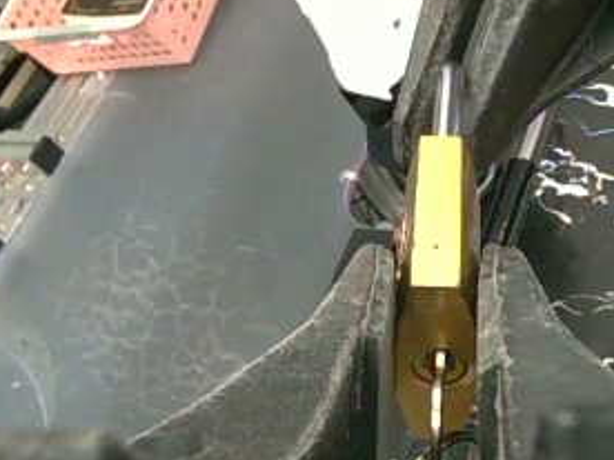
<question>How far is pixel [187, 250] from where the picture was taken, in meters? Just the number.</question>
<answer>0.837</answer>
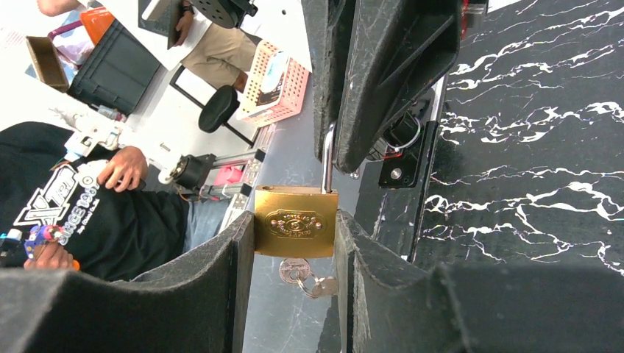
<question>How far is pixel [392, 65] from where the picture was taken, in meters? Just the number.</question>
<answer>0.135</answer>
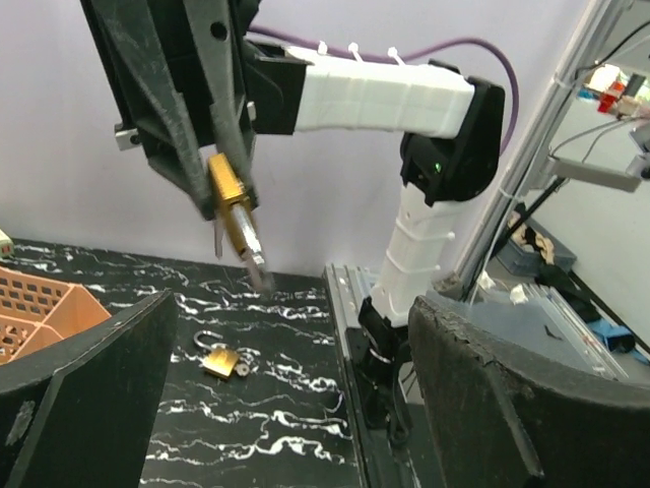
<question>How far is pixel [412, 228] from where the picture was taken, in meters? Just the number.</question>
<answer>0.513</answer>
